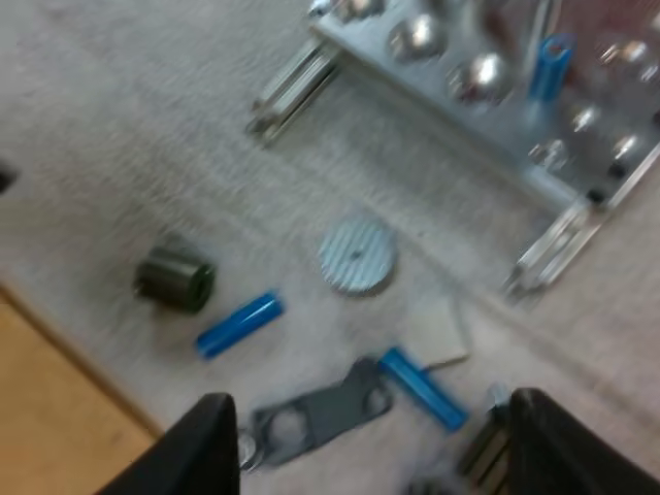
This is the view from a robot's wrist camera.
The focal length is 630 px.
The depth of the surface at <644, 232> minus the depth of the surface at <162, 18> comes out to -10 centimeters.
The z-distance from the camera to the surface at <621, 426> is 40 centimeters.
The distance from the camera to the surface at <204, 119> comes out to 50 centimeters.
